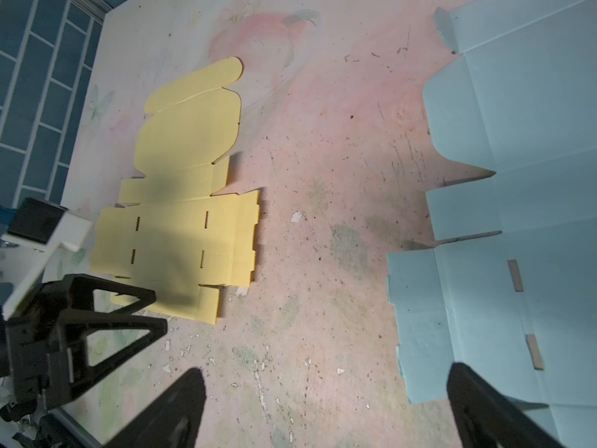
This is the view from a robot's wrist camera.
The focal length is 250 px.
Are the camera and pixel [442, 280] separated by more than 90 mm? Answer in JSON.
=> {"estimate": true}
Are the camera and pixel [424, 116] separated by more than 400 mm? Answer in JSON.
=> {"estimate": false}
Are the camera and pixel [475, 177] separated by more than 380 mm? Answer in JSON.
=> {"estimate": false}
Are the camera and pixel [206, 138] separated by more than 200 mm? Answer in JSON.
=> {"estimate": true}
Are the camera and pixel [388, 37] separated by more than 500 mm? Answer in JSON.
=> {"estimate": false}
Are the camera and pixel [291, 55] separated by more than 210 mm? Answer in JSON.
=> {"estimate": true}
